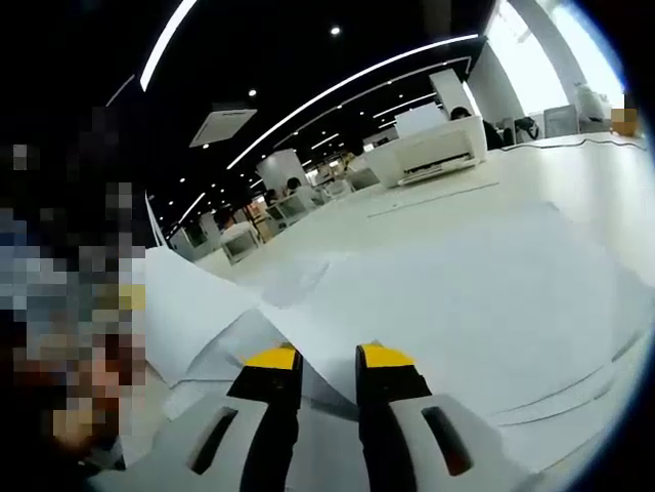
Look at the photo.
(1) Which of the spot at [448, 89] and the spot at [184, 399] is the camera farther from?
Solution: The spot at [448, 89] lies farther out.
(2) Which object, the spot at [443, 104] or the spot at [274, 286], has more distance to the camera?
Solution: Looks like the spot at [443, 104].
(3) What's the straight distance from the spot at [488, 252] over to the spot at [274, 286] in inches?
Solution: They're about 10.8 inches apart.
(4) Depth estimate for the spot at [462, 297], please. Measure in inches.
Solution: The camera is 4.9 inches from the spot at [462, 297].
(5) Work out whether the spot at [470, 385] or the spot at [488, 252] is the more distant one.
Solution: The spot at [488, 252] is deeper.
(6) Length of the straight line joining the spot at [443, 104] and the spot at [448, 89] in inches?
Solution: Just about 17.5 inches.
